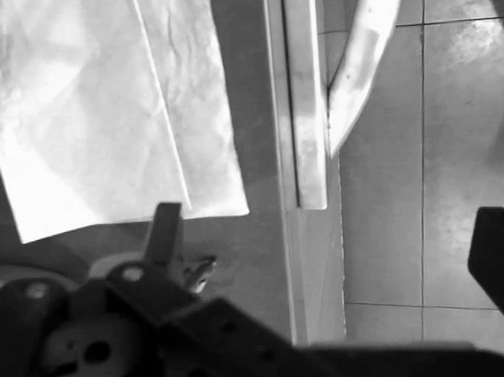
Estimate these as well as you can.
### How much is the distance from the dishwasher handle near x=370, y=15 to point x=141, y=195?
Somewhere around 6.0 inches.

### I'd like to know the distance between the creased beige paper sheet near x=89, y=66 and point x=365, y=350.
Close to 7.6 inches.

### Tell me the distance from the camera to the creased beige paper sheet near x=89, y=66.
9.5 inches or so.

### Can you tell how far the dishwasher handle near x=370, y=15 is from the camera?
I'd estimate 11.3 inches.

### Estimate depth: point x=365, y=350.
It's 3.8 inches away.

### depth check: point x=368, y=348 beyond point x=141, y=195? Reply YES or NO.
NO

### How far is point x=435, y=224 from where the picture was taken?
Estimated at 45.8 inches.

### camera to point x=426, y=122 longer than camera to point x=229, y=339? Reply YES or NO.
YES

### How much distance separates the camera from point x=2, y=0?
That's 9.4 inches.

